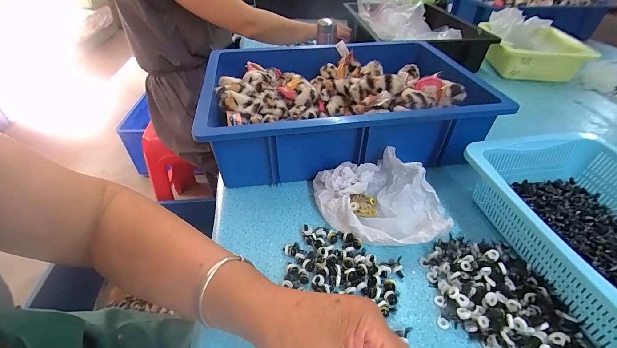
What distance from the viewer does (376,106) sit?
0.44 meters

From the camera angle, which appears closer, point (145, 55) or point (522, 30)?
point (145, 55)

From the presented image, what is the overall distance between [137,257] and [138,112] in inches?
57.46

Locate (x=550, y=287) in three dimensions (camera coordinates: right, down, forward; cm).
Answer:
(25.8, 12.1, 31.5)

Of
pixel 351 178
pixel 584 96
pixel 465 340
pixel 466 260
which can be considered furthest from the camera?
pixel 584 96

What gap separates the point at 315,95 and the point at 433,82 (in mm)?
193

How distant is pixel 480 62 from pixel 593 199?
56.9cm

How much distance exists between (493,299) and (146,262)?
341 millimetres

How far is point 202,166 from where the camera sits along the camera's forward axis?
99.9 centimetres

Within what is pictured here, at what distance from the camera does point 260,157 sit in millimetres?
411

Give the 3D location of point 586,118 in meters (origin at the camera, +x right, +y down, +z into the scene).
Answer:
(0.602, -0.120, 0.643)

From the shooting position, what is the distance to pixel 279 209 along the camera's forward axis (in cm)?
41.7

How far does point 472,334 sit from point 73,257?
395 millimetres

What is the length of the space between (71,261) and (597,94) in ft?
3.64

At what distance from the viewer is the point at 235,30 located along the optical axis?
28.73 inches

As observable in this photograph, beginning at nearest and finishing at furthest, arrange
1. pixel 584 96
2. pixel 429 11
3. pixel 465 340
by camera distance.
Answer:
pixel 465 340
pixel 584 96
pixel 429 11

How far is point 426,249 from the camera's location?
0.37 m

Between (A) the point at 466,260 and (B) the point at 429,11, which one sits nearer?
(A) the point at 466,260

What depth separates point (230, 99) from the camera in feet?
1.51

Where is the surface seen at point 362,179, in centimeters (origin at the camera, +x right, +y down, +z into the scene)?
(7.2, 0.7, 39.2)

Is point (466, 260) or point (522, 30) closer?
point (466, 260)

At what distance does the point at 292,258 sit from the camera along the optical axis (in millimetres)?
353

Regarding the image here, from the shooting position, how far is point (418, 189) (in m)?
0.39
